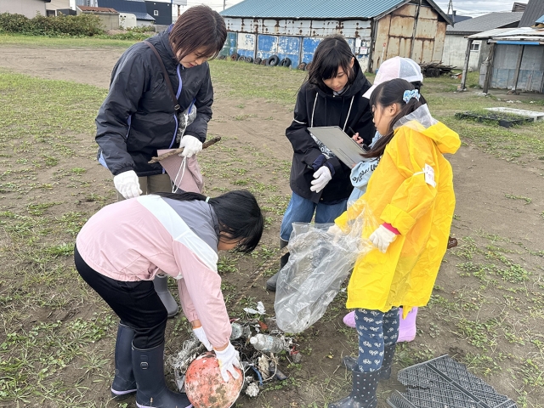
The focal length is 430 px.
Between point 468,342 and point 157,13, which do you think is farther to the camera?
point 157,13

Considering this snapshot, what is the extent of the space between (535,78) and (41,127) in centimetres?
1661

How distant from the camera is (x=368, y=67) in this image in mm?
18719

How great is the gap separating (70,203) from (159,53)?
8.75ft

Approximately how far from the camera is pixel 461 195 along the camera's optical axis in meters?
5.24

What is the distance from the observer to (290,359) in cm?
245

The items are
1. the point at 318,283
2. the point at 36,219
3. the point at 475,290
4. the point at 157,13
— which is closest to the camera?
the point at 318,283

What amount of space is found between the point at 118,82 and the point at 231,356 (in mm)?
1442

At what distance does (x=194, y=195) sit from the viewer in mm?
1940

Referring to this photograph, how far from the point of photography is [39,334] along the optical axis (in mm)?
2539

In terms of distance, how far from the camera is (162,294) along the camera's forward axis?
2.69 metres

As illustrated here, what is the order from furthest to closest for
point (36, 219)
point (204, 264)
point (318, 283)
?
point (36, 219) > point (318, 283) > point (204, 264)

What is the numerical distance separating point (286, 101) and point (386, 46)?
410 inches

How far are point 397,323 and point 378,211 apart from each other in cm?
63

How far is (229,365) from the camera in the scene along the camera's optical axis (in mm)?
1937

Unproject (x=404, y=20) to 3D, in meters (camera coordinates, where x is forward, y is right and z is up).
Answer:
(19.17, 5.86, 8.12)

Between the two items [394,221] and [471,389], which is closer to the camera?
[394,221]

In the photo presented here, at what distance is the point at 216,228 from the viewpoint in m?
1.85

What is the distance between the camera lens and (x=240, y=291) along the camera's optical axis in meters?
3.07

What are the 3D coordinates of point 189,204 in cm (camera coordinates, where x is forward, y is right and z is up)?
(184, -35, 0)

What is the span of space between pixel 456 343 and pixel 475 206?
2647 millimetres

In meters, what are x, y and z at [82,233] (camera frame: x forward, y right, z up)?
(1.81, -0.79, -0.12)

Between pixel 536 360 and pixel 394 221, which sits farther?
pixel 536 360
